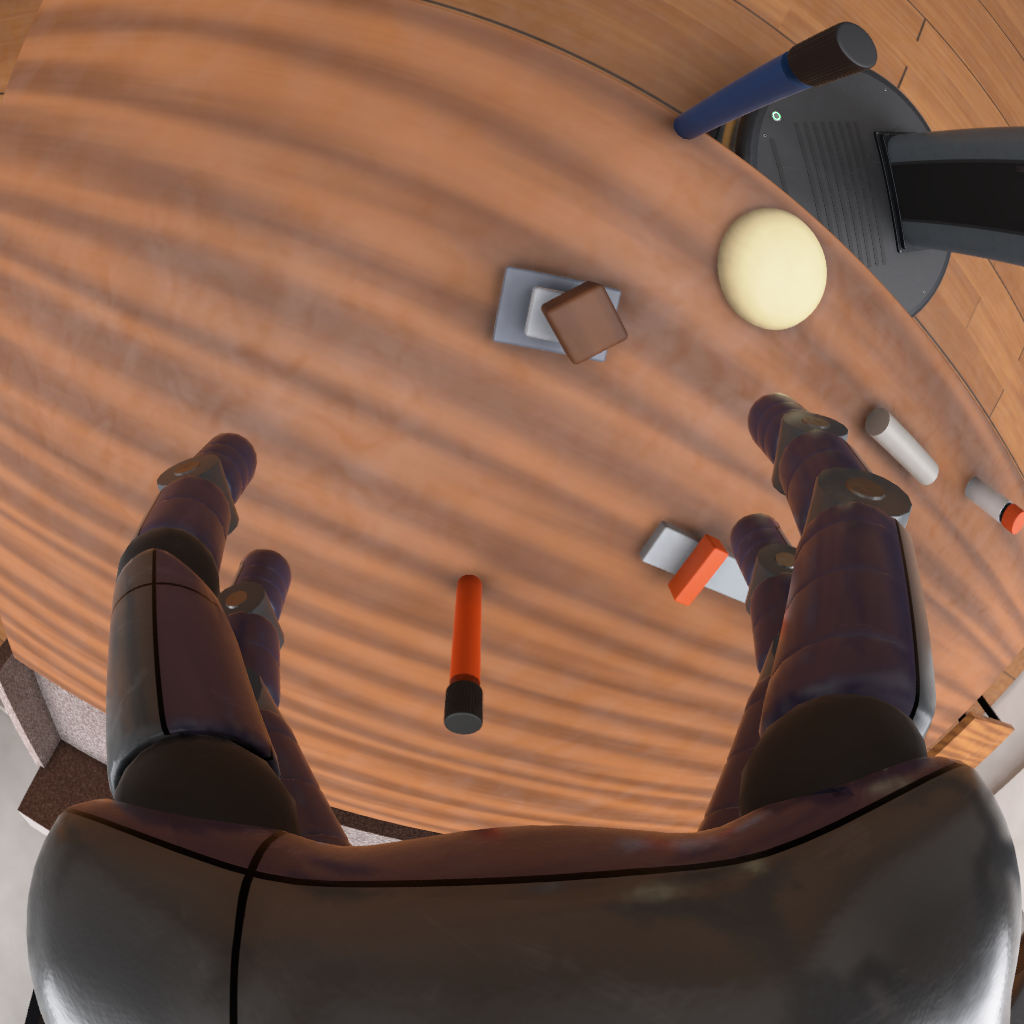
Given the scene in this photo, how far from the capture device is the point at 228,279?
26.7cm

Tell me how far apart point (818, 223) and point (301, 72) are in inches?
14.08

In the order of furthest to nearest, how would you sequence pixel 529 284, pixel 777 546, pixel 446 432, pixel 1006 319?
1. pixel 1006 319
2. pixel 446 432
3. pixel 529 284
4. pixel 777 546

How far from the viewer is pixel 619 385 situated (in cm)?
31.8

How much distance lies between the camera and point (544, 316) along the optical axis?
0.885 ft

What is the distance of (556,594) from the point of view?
403 mm

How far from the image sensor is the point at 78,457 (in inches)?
12.54

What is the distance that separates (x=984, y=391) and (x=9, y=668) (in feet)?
10.159

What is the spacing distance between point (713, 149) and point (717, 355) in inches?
5.62

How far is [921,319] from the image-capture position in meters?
0.998

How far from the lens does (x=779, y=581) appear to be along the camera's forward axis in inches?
4.97

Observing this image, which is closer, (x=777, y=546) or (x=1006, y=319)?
(x=777, y=546)

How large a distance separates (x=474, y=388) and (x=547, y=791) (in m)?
0.517

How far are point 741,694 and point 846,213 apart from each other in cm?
87.6

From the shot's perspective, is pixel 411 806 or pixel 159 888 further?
pixel 411 806

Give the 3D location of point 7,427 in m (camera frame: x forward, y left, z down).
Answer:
(0.295, 0.490, -0.082)

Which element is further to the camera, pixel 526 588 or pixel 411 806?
pixel 411 806

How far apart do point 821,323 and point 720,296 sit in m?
0.088

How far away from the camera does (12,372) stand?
0.889ft

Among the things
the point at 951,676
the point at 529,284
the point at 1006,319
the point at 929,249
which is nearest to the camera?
the point at 529,284

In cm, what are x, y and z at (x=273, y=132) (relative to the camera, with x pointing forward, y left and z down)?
(22.1, 15.0, -23.9)

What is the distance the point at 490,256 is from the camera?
274 millimetres

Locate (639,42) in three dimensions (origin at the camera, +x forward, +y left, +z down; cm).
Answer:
(69.7, -27.5, -101.3)
